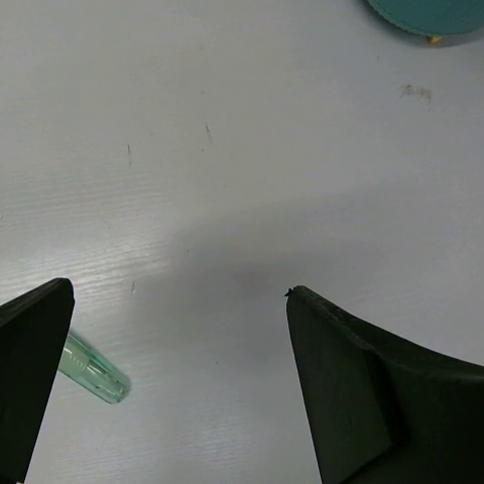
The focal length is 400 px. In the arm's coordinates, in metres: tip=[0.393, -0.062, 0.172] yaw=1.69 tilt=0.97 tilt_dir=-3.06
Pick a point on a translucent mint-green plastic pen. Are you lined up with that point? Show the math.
Translucent mint-green plastic pen: pixel (83, 363)
Where the gripper would land if lowered straight down: (176, 284)
Error right in the picture ~ -0.069 m
Error up in the picture ~ -0.059 m
Picture right, in the arm's axes = (cos(yaw), sin(yaw)) = (cos(1.69), sin(1.69)) = (-0.119, 0.993)
Picture up, in the arm's axes = (-sin(yaw), cos(yaw)) = (-0.993, -0.119)
Move = error right * picture right + error up * picture up = -0.069 * (-0.119, 0.993) + (-0.059) * (-0.993, -0.119) = (0.067, -0.061) m
New position = tip + move = (0.393, -0.062) + (0.067, -0.061) = (0.460, -0.123) m
Length of the move = sqrt(0.067**2 + (-0.061)**2) = 0.091 m
Lined up (within 0.02 m)? 0.091 >= 0.02, so no
